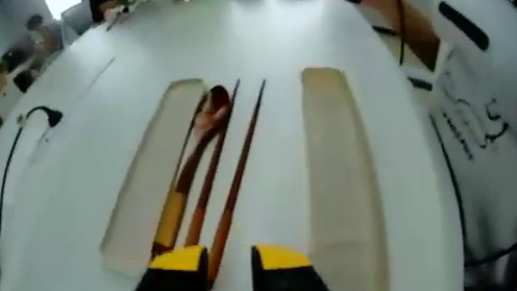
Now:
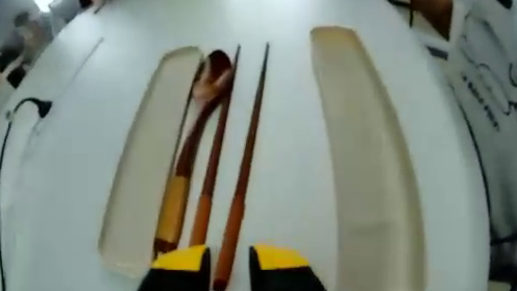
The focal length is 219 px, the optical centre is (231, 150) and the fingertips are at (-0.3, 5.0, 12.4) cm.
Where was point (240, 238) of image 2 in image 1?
[227, 247]
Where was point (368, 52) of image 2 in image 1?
[353, 94]
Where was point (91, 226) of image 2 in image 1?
[94, 232]
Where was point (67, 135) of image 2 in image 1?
[76, 146]
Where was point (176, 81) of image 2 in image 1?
[180, 110]
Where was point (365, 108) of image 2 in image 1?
[344, 145]
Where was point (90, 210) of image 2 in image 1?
[94, 216]
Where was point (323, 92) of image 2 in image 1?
[308, 130]
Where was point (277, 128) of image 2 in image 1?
[265, 157]
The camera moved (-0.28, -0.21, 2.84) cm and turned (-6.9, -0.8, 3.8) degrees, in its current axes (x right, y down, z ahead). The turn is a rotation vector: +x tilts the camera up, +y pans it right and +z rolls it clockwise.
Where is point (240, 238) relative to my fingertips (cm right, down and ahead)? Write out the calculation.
Match in image 1: (227, 247)
Lens distortion: too large to triangulate
Depth by eye ~ 12.9 cm
Right of the camera ~ 0.6 cm
Down from the camera ~ 5.5 cm
From the fingertips = (right, down, depth) - fingertips = (0.6, 5.5, 12.9) - (-0.3, 5.0, 12.4) = (0.9, 0.5, 0.5) cm
If I closed now, would that point be between the fingertips? yes
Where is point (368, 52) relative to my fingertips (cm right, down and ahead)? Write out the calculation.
Match in image 1: (353, 94)
Lens distortion: too large to triangulate
Depth by eye ~ 18.1 cm
Right of the camera ~ 14.5 cm
Down from the camera ~ -10.4 cm
From the fingertips = (right, down, depth) - fingertips = (14.5, -10.4, 18.1) - (-0.3, 5.0, 12.4) = (14.8, -15.4, 5.7) cm
If I closed now, would that point be between the fingertips? no
